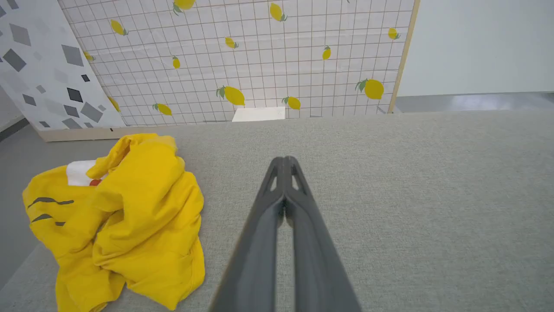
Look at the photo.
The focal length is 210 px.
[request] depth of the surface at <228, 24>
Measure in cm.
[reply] 74.5 cm
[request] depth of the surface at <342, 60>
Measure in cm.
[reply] 80.4 cm
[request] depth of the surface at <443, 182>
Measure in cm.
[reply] 26.2 cm
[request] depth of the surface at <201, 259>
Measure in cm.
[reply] 20.7 cm
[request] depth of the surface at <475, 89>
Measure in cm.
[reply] 101.8 cm
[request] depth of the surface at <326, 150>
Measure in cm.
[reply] 33.4 cm
